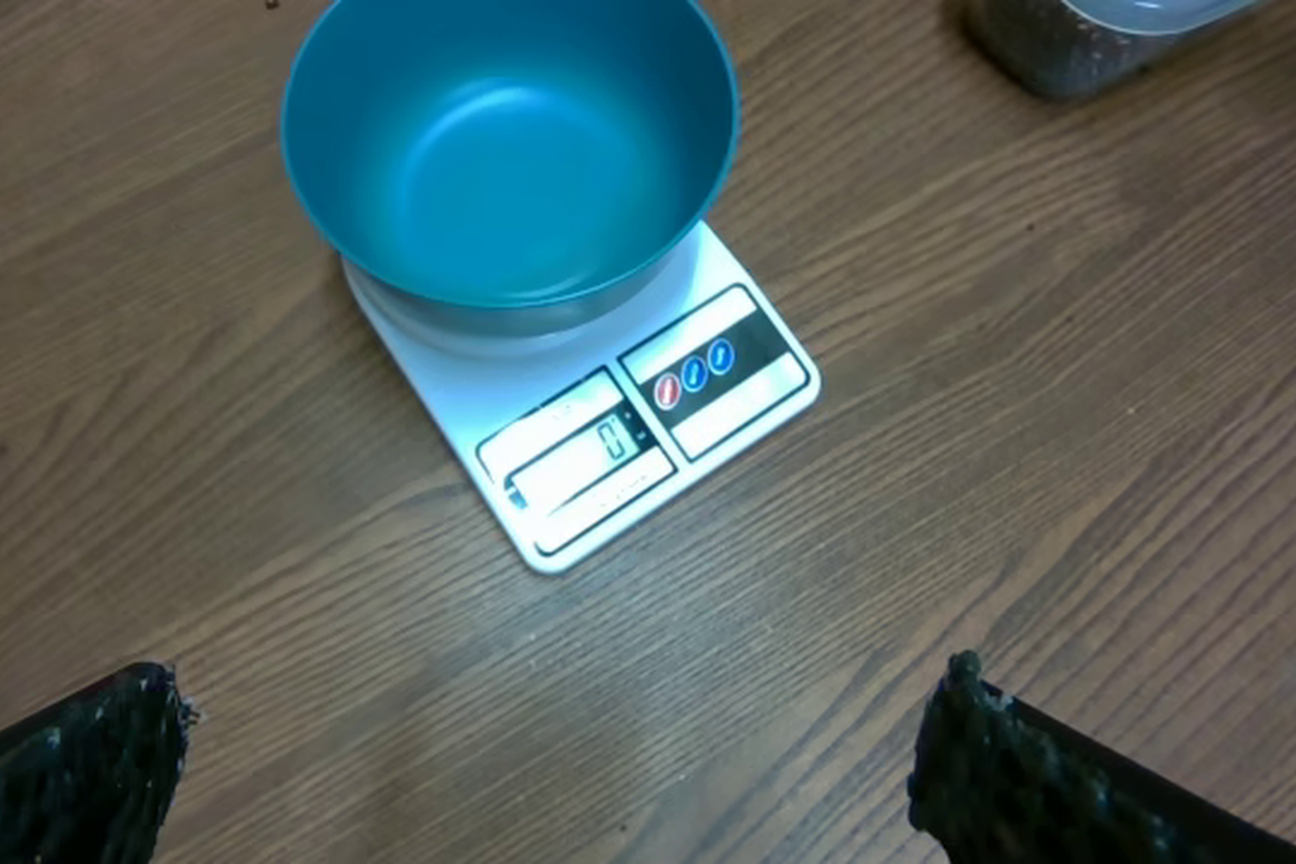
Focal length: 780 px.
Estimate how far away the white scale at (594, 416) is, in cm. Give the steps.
True size ≈ 15.0 cm
Opposite edges: (441, 426), (721, 240)
Size in the image = sqrt((721 - 441)^2 + (426 - 240)^2) = 336 px
Distance = focal length * true size / size in the image = 780 * 15.0 / 336 = 34.8 cm
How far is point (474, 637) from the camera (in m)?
0.323
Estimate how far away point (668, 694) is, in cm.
31.5
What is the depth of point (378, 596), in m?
0.328
